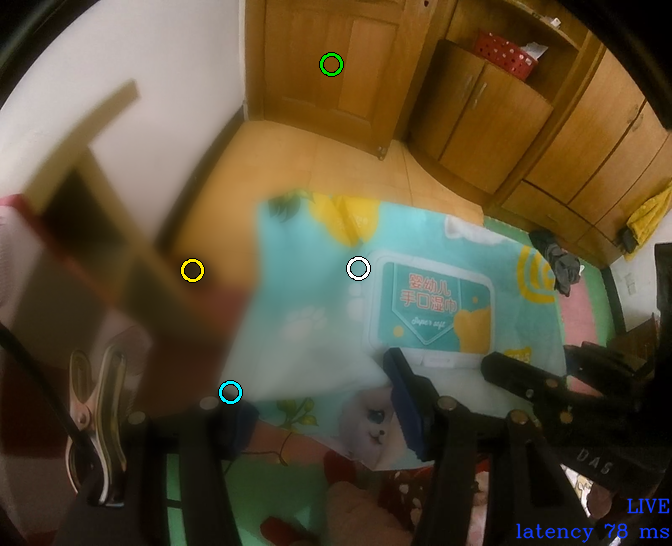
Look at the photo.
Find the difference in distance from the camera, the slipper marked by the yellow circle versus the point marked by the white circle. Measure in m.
The difference in camera distance, the slipper marked by the yellow circle minus the point marked by the white circle, is 0.688 m.
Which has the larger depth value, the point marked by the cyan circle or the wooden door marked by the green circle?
Depth comparison of the point marked by the cyan circle and the wooden door marked by the green circle: the farther is the wooden door marked by the green circle.
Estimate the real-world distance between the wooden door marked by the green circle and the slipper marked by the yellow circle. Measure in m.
The real-world distance between the wooden door marked by the green circle and the slipper marked by the yellow circle is approximately 1.126 m.
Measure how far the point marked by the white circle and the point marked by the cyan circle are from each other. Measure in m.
In the real scene, the point marked by the white circle and the point marked by the cyan circle are separated by 0.088 m, point to point.
